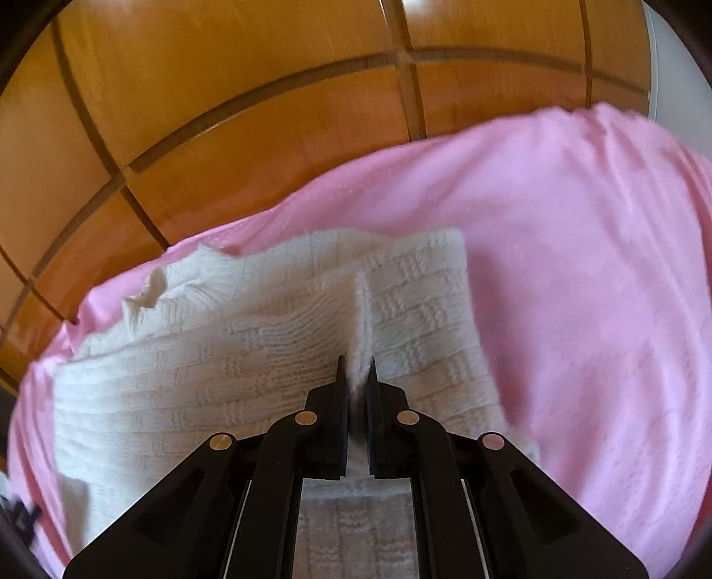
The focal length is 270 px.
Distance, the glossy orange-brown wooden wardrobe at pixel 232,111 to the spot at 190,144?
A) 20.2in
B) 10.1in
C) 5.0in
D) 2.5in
D
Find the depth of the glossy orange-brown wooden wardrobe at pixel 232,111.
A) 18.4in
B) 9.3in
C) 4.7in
B
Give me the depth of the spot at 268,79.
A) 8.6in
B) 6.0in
A
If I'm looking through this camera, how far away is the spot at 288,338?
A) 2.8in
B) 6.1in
B
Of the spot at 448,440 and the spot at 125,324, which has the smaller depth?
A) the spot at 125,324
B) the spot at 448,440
B
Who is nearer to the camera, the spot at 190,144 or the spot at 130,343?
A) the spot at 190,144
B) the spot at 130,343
B
